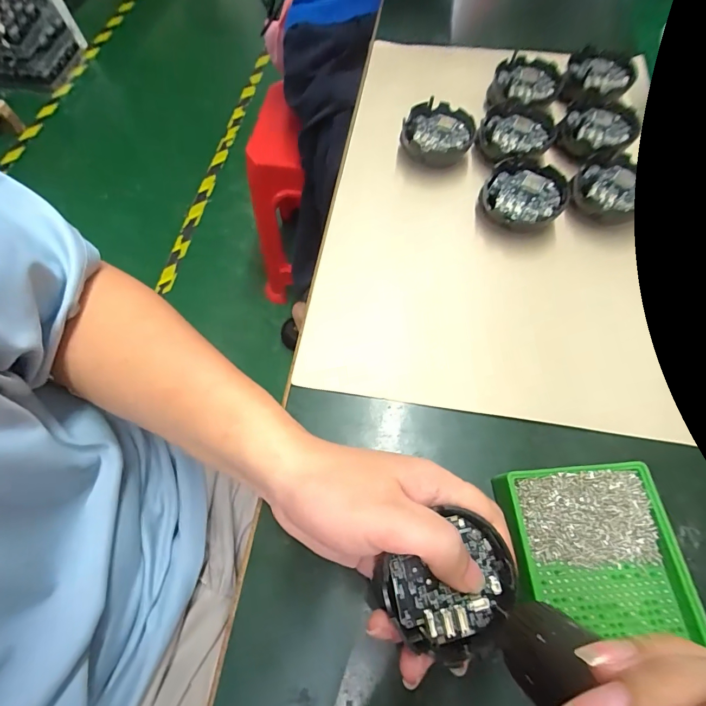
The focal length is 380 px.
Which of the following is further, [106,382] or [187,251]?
[187,251]

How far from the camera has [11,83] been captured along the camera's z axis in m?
1.61

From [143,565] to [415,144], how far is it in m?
0.45

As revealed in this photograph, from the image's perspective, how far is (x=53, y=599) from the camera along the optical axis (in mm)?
246

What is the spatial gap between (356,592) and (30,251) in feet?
0.94

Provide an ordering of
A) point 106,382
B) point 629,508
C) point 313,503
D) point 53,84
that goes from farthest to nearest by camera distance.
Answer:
point 53,84 → point 106,382 → point 629,508 → point 313,503

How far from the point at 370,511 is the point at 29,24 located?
2.25 m

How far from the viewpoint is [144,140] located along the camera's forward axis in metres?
1.54

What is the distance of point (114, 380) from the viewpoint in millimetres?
258

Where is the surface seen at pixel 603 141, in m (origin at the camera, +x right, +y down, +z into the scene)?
(0.239, -0.202, 0.359)

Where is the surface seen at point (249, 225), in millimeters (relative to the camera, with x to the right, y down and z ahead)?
(-365, -447, 1320)

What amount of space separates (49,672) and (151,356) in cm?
20.2

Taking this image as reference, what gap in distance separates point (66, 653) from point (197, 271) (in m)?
1.22

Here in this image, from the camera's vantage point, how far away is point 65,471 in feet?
0.83

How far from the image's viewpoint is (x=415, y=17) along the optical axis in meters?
0.60

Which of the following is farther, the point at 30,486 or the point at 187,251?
the point at 187,251

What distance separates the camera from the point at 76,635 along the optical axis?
25.0 centimetres

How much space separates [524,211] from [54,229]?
14.18 inches

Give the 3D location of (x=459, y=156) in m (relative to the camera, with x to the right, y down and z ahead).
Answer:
(0.104, -0.193, 0.369)

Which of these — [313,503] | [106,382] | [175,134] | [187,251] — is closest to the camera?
[313,503]

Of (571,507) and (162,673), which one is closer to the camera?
(571,507)

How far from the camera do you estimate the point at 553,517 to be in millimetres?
230

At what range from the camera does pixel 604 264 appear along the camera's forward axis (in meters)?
0.34
